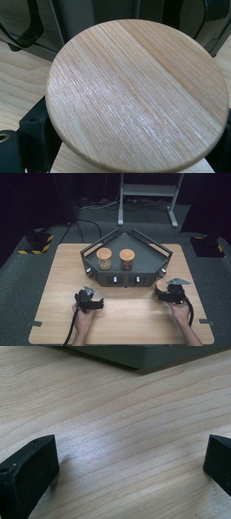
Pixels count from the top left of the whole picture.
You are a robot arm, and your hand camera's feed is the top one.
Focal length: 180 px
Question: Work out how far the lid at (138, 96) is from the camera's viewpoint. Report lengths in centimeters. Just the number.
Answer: 6.6

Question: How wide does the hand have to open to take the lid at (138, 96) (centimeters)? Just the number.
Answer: 6.8

